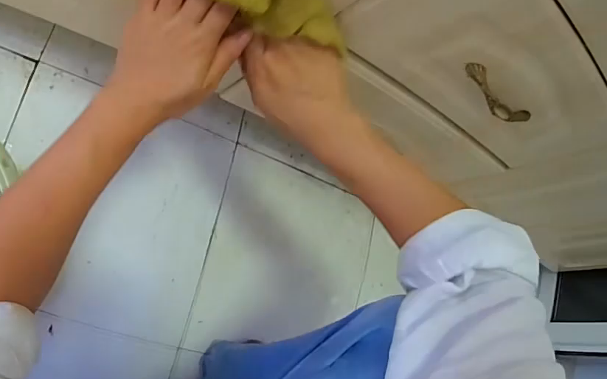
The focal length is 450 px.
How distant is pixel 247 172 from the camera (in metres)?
0.649

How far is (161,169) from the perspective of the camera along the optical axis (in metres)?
0.575

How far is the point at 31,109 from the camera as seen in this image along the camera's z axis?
1.553 feet

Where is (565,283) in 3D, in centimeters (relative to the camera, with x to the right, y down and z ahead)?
(80.5, 27.7, 115.9)

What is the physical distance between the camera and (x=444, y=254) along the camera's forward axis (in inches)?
13.16

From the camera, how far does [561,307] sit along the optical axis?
3.763 ft

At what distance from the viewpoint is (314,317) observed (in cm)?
70.0

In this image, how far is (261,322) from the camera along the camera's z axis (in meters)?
0.647

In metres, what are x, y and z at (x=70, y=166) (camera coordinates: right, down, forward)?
(-0.153, -0.014, 0.271)

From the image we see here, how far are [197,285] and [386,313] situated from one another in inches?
13.18

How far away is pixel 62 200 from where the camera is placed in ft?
0.876

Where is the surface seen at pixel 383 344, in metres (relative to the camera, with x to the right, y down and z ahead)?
(0.063, 0.108, 0.309)

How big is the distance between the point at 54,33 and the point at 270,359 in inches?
18.88

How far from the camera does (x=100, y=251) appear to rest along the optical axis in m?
0.515
